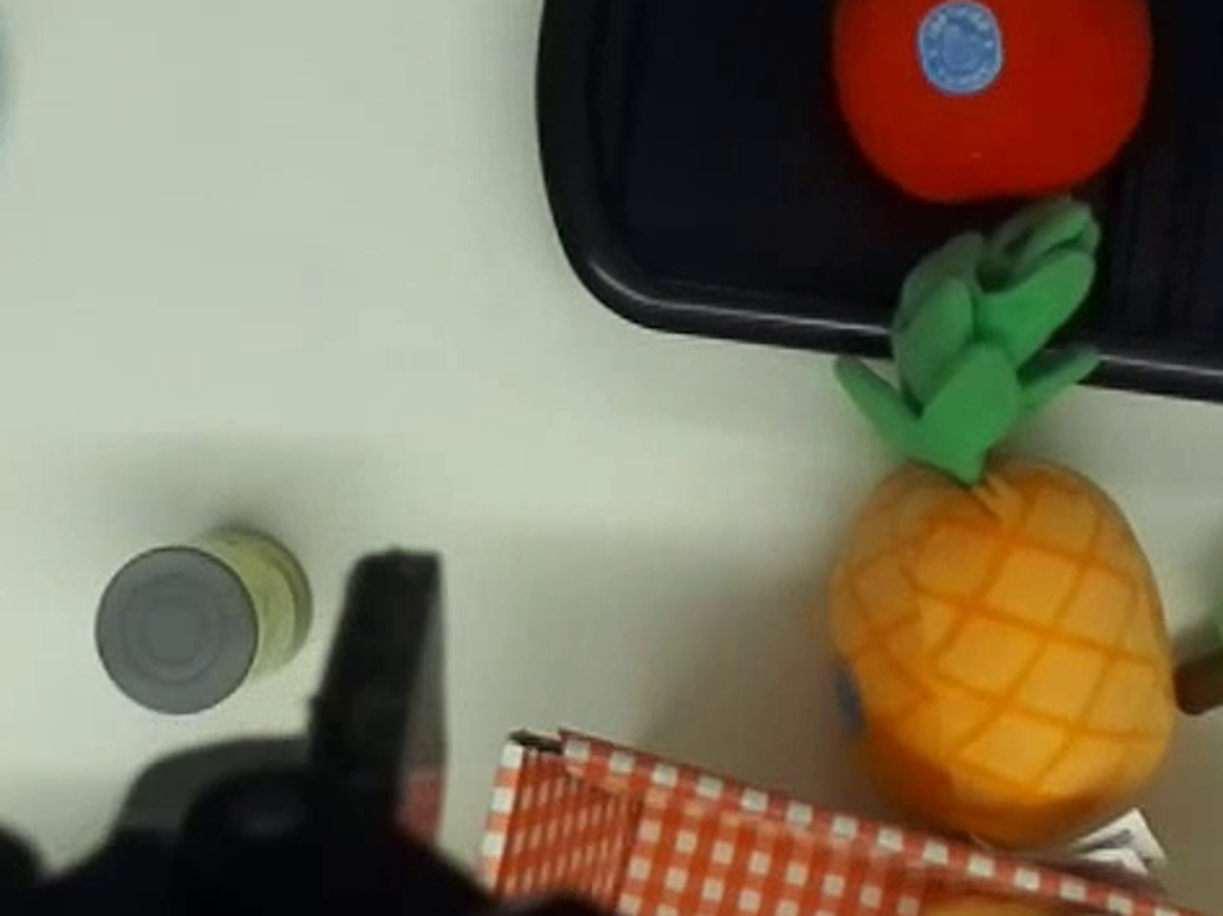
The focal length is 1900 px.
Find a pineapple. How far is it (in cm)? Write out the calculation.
Position in the image: (991, 593)
Edges: (838, 560), (1118, 512)
Size in the image = √((1118 − 838)² + (560 − 512)²) = 284 px
True size ≈ 6.9 cm
Depth = focal length × true size / size in the image = 1900 × 6.9 / 284 = 46.2 cm
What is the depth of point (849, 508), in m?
0.53
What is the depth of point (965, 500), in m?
0.46
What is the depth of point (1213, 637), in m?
0.52
